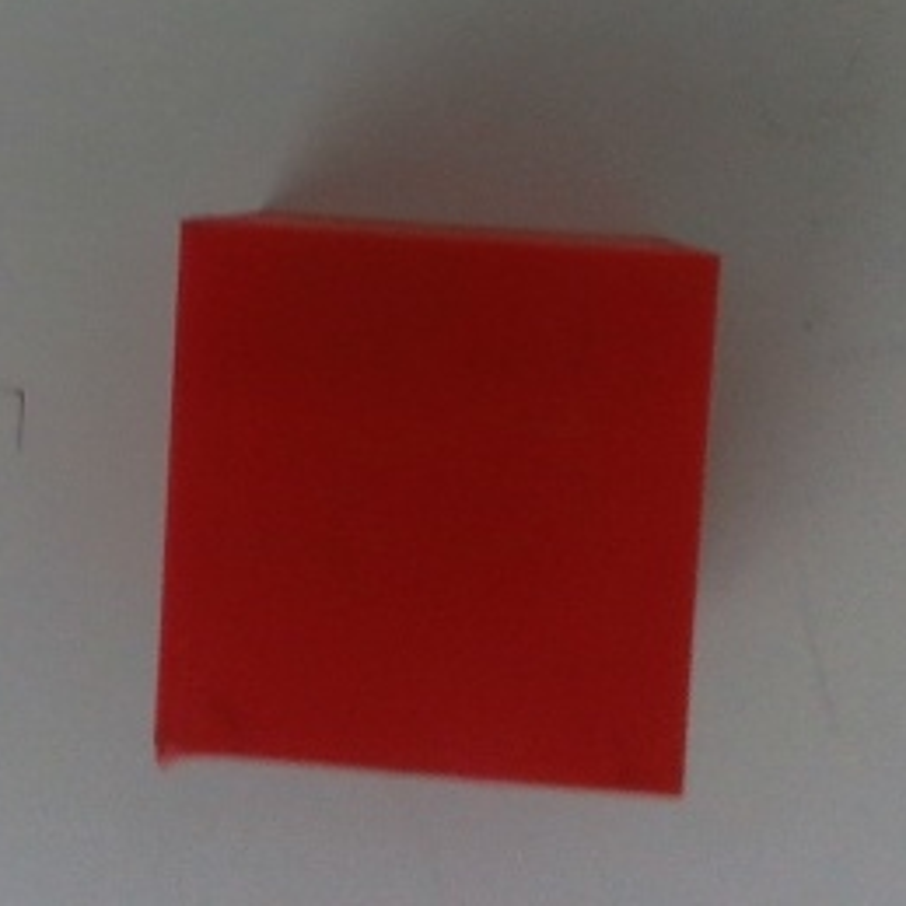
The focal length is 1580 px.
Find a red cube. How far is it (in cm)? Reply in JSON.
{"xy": [442, 379], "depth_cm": 14.3}
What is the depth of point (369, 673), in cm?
14.5
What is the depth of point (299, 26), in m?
0.190
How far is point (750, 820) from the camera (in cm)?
19.5
